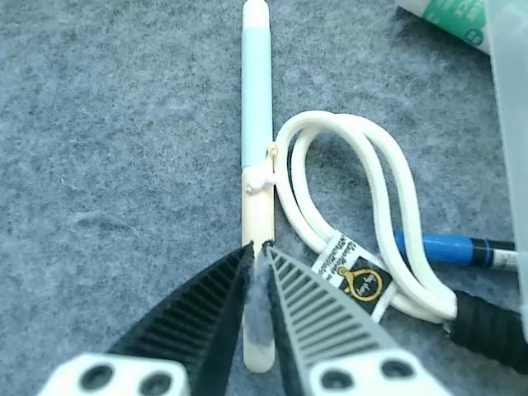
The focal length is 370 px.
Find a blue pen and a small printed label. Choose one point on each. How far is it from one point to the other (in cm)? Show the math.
Blue pen: pixel (459, 251), depth ≈ 12.5 cm
Small printed label: pixel (352, 270), depth ≈ 12.9 cm
Difference across the image ≈ 3.5 cm
Depth difference = 12.9 - 12.5 = 0.4 cm
Distance = √(difference across the image² + depth difference²) = √(3.5² + 0.4²) = 3.5 cm
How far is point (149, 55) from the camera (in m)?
0.161
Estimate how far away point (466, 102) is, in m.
0.141
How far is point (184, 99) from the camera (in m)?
0.155
